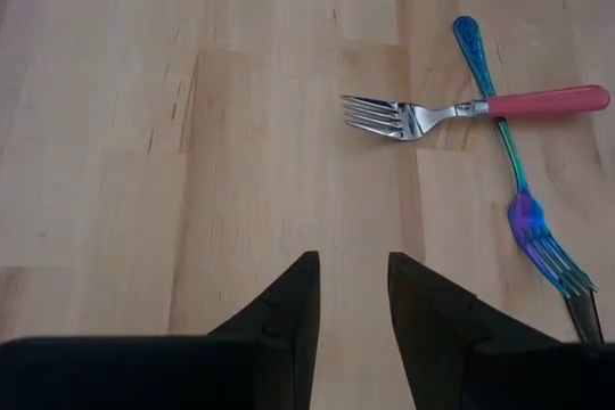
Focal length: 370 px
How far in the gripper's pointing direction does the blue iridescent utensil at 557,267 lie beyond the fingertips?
In the pointing direction, the distance still to close between the jaws and the blue iridescent utensil at 557,267 is 0.096 metres.
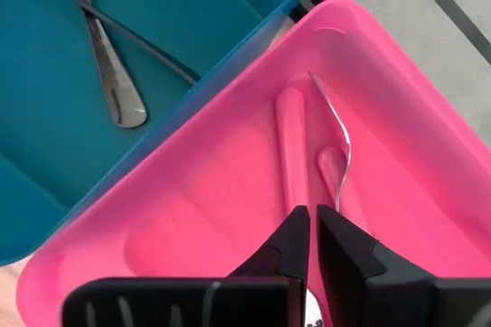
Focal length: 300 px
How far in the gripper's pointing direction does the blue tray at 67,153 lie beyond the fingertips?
In the pointing direction, the distance still to close between the jaws and the blue tray at 67,153 is 0.065 metres.
